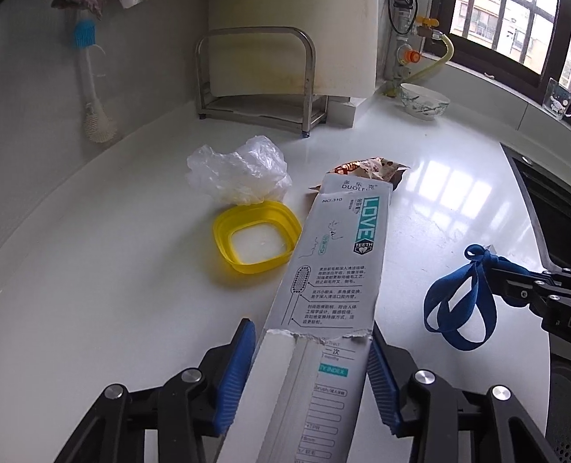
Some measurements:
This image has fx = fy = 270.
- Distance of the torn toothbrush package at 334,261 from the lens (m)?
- 0.132 meters
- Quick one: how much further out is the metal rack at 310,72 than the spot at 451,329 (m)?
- 0.187 meters
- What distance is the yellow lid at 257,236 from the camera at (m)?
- 0.245 meters
